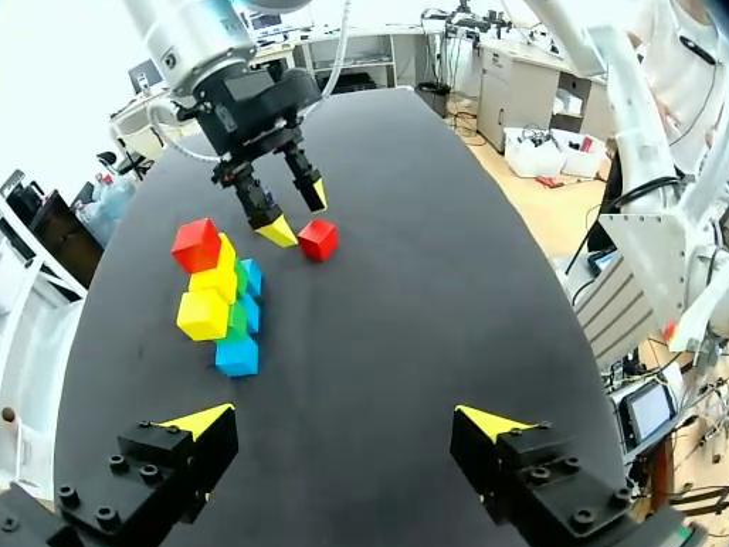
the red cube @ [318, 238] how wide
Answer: approximately 4.4cm
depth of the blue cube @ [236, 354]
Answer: approximately 25.1cm
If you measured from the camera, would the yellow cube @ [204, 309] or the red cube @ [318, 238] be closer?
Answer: the yellow cube
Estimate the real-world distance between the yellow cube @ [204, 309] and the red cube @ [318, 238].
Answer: approximately 15.1cm
